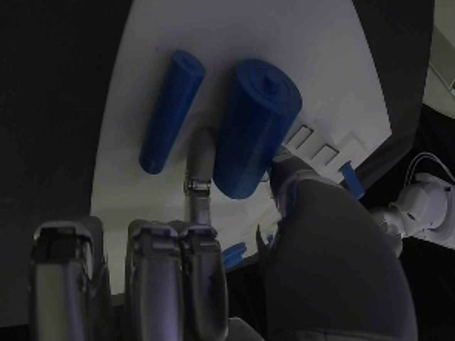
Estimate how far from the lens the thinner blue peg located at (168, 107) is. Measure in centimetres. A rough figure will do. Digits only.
8
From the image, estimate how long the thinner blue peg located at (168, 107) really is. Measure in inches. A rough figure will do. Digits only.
2
